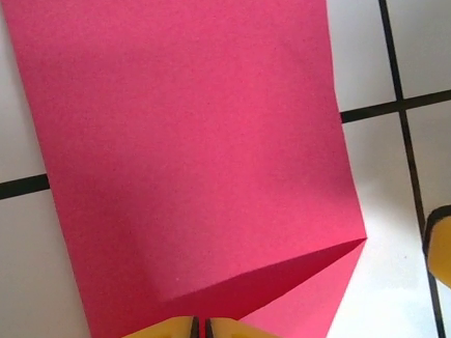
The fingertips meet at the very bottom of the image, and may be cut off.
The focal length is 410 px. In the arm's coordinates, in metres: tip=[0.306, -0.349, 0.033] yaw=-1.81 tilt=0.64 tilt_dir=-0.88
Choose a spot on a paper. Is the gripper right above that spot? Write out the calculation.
Paper: at (174, 62)
Spot straight below the gripper: (168, 311)
Error right in the picture: about 0.000 m
Error up in the picture: about 0.071 m
Picture right, in the arm's axes = (cos(yaw), sin(yaw)) = (cos(-1.81), sin(-1.81)) = (-0.237, -0.972)
Picture up, in the arm's axes = (-sin(yaw), cos(yaw)) = (0.972, -0.237)
Move = error right * picture right + error up * picture up = 0.000 * (-0.237, -0.972) + 0.071 * (0.972, -0.237) = (0.069, -0.017) m
Target = tip + move = (0.306, -0.349) + (0.069, -0.017) = (0.375, -0.366) m
Distance to move = sqrt(0.069^2 + (-0.017)^2) = 0.071 m
Lined up (within 0.02 m)? 0.071 >= 0.02, so no
